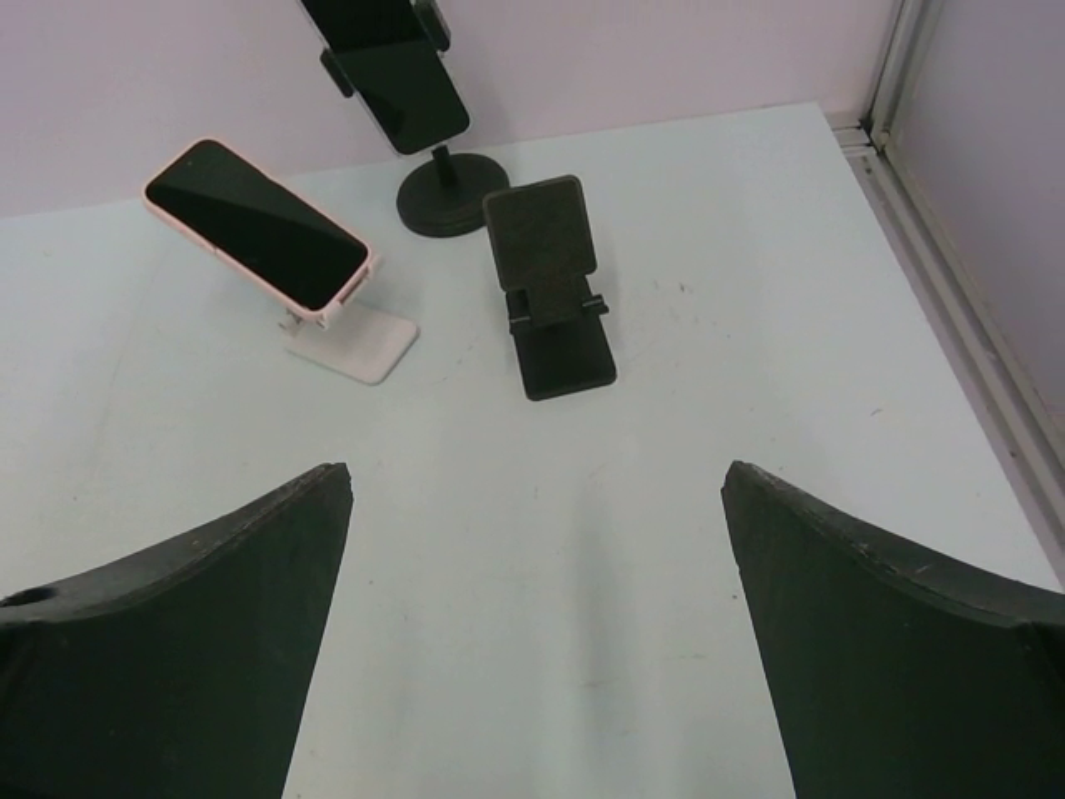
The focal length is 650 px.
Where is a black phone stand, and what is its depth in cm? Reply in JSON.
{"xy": [538, 223], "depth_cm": 43.6}
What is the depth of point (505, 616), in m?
0.398
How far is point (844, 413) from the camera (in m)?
0.443
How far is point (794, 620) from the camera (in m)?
0.109
